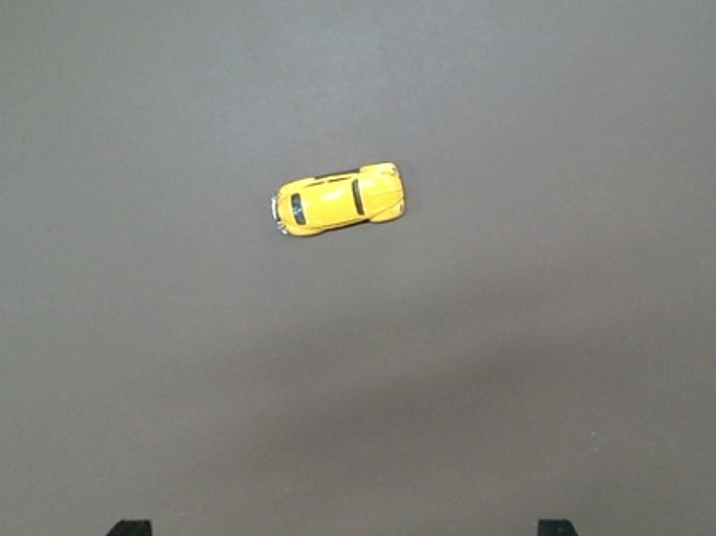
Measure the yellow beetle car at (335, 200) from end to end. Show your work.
Actual size ~ 11.1 cm
Opposite edges: (272, 213), (403, 188)
Size in pixels = sqrt((403 - 272)**2 + (213 - 188)**2) = 133 px
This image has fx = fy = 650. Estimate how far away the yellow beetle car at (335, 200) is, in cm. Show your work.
Depth = focal length * actual size / size in pixels = 650 * 11.1 / 133 = 54.2 cm
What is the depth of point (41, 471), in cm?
59.9
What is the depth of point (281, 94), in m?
0.544
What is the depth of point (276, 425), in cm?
59.7
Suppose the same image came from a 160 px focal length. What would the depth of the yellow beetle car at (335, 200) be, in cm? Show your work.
Depth = focal length * actual size / size in pixels = 160 * 11.1 / 133 = 13.4 cm
